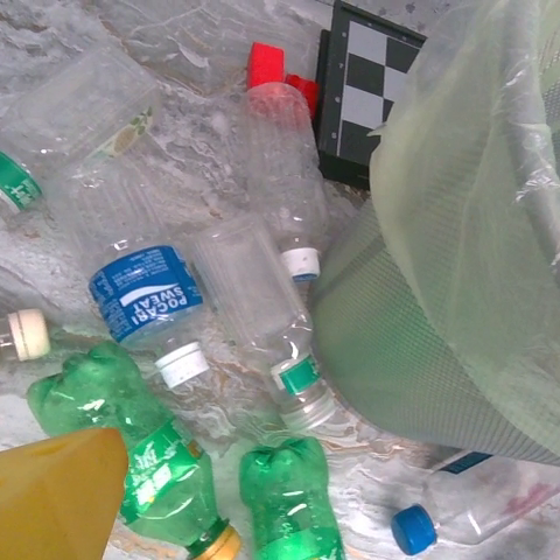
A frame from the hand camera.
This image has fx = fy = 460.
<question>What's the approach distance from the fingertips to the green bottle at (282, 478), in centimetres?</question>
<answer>14.5 centimetres</answer>
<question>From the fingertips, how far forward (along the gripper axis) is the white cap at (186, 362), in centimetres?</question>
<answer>18.0 centimetres</answer>
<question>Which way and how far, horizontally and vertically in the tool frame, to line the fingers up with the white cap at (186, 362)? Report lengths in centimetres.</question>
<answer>left: 11.0 centimetres, down: 10.8 centimetres</answer>
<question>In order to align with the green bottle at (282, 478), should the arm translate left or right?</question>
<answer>left</answer>
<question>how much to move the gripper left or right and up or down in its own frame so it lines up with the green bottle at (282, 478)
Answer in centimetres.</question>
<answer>left: 4.5 centimetres, down: 17.5 centimetres</answer>
